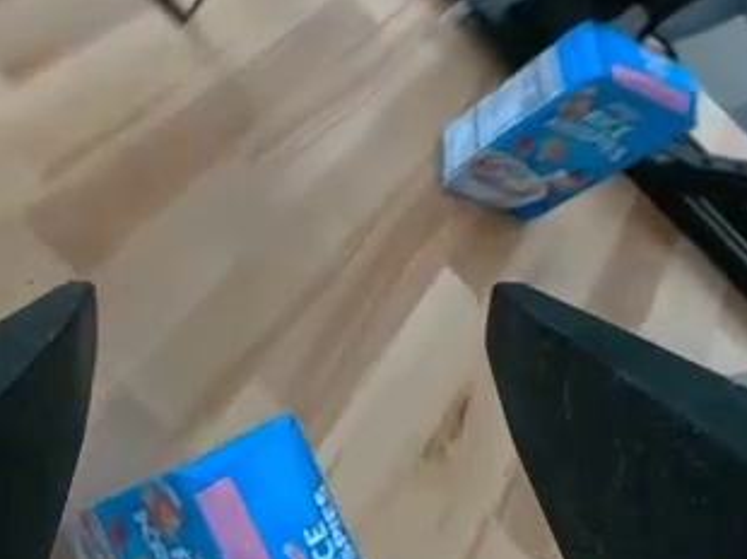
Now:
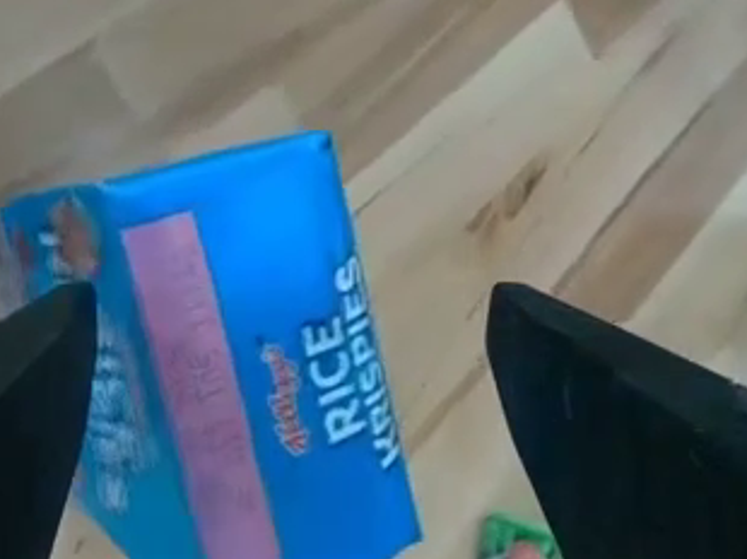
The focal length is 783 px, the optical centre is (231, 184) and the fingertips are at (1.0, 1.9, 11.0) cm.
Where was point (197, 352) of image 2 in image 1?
[248, 557]
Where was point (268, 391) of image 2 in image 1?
out of view
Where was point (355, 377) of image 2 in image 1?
[339, 554]
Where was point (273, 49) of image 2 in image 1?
[252, 351]
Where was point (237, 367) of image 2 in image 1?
out of view
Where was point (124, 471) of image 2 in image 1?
out of view
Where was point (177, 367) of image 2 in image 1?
out of view
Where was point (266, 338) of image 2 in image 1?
[284, 541]
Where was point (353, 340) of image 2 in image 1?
[333, 533]
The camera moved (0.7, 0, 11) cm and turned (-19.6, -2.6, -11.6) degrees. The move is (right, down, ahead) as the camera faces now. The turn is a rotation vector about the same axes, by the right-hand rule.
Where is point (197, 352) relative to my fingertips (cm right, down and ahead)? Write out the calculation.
Same point in image 1: (248, 557)
Lens distortion: too large to triangulate
Depth by eye ≈ 11.2 cm
Right of the camera = (x − centre x) × depth / focal length = (197 − 231) × 11.2 / 783 = -0.5 cm
Down from the camera = (y − centre y) × depth / focal length = (352 − 184) × 11.2 / 783 = 2.4 cm
Offset = (right, down, depth) − fingertips = (-0.5, 2.4, 11.2) − (1.0, 1.9, 11.0) = (-1.5, 0.5, 0.2) cm
Is that point where the fingertips would close? yes
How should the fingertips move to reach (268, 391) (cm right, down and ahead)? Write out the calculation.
Same point in image 1: out of view, so can't triangulate
Depth by eye ≈ 11.5 cm
Right of the camera = (x − centre x) × depth / focal length = (268 − 231) × 11.5 / 783 = 0.5 cm
Down from the camera = (y − centre y) × depth / focal length = (391 − 184) × 11.5 / 783 = 3.0 cm
Offset = (right, down, depth) − fingertips = (0.5, 3.0, 11.5) − (1.0, 1.9, 11.0) = (-0.5, 1.1, 0.5) cm
Is that point where the fingertips would close? maybe
